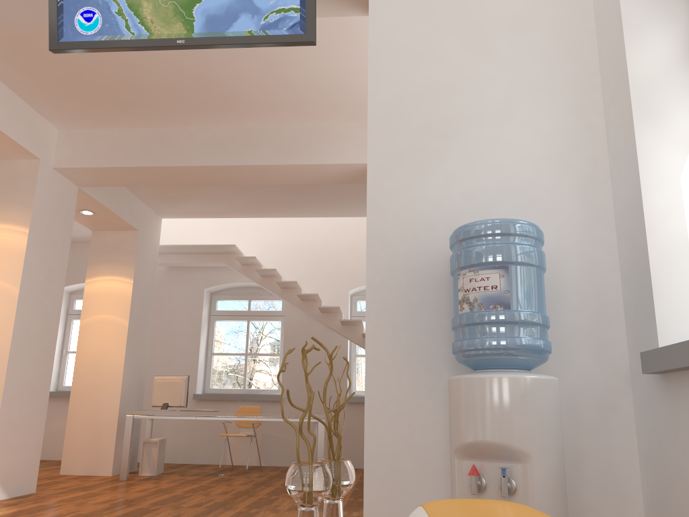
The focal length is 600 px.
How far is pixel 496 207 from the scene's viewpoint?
9.02 ft

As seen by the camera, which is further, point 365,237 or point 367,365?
point 365,237

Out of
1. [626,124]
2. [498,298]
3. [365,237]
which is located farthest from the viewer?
[365,237]

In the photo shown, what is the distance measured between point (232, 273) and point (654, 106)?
767 centimetres

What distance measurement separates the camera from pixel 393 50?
300 centimetres

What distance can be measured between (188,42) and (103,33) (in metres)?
0.46

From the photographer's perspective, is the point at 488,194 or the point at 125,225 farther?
the point at 125,225

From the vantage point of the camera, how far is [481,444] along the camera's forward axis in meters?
2.10

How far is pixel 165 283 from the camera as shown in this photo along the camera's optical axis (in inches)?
375

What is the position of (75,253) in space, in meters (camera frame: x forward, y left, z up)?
(9.77, 4.41, 0.08)

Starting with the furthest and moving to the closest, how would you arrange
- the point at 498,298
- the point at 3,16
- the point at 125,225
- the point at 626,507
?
the point at 125,225, the point at 3,16, the point at 626,507, the point at 498,298

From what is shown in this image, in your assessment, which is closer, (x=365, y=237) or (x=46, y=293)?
(x=46, y=293)

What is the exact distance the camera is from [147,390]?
910 cm

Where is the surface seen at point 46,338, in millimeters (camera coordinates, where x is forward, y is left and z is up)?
(5653, 2821, -755)

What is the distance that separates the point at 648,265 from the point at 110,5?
2835mm

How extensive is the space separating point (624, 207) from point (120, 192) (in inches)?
238

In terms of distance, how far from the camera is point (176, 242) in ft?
31.7

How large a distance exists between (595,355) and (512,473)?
769 mm

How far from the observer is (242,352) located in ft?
36.9

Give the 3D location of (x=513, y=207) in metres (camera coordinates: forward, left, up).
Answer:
(2.74, -0.78, 0.24)

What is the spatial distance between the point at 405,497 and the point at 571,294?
113 cm

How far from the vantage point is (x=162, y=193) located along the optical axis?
295 inches

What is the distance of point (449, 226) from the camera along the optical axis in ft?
9.00
